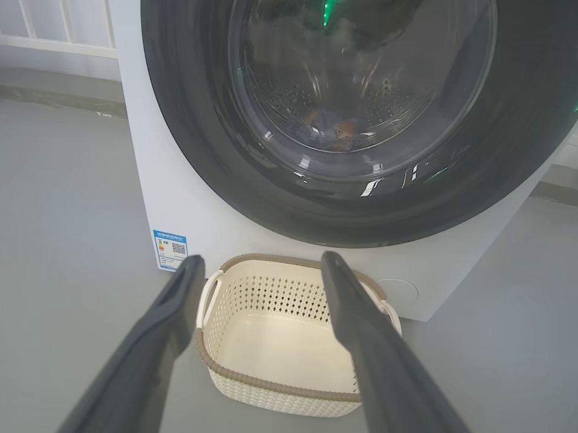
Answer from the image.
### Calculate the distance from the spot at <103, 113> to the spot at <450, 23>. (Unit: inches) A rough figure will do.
I'd say 54 in.

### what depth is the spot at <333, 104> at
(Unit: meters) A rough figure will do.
It's about 0.38 m away.

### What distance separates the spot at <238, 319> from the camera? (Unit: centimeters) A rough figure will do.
Maybe 57 cm.

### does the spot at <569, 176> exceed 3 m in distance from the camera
no

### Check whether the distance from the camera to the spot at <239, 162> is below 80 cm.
yes

